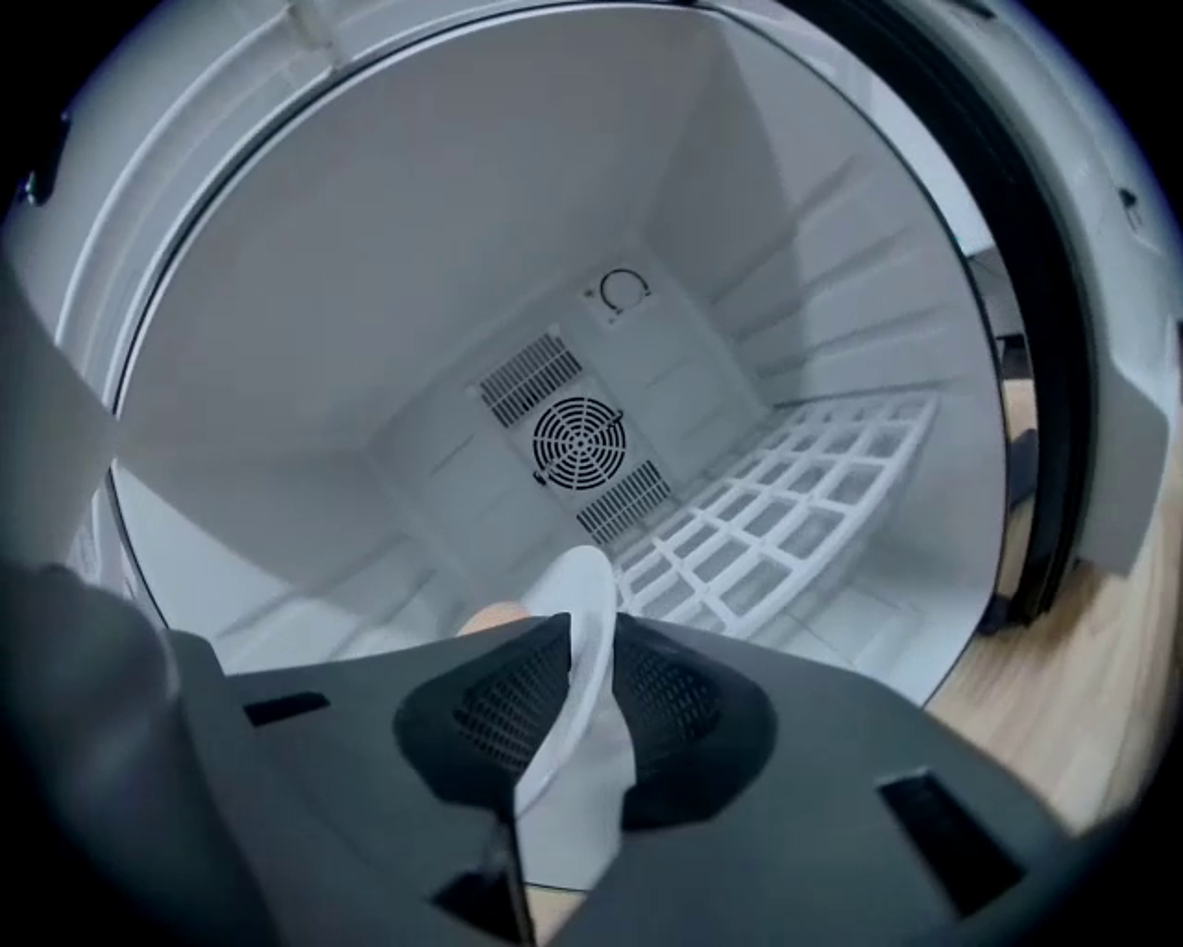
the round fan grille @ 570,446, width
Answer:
8.2 cm, roughly.
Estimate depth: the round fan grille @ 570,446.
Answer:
Maybe 24.4 cm.
